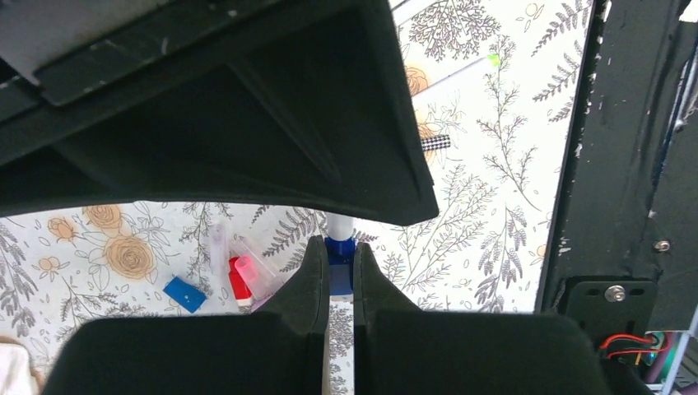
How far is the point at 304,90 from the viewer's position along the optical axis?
7.2 centimetres

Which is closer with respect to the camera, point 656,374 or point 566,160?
point 566,160

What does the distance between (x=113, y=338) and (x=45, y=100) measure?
0.118 feet

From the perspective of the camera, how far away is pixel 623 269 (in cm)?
28.2

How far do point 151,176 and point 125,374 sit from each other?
0.058m

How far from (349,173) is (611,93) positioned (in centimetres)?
24.0

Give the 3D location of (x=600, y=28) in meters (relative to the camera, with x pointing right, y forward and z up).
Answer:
(0.162, 0.227, 0.112)

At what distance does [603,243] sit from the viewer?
0.900ft

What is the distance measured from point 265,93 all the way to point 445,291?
0.265 m

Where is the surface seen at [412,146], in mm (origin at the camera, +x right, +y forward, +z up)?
(15, 84, 13)

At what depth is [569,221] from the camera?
270 millimetres

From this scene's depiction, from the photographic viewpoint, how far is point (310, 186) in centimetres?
9.6

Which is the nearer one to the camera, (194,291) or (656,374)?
(194,291)

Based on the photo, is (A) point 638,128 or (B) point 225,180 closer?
(B) point 225,180

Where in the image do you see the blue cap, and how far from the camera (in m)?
(340, 247), 0.128 m

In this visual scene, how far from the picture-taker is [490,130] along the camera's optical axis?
0.816ft

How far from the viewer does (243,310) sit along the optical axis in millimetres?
300

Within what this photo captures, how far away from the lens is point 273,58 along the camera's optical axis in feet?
0.214
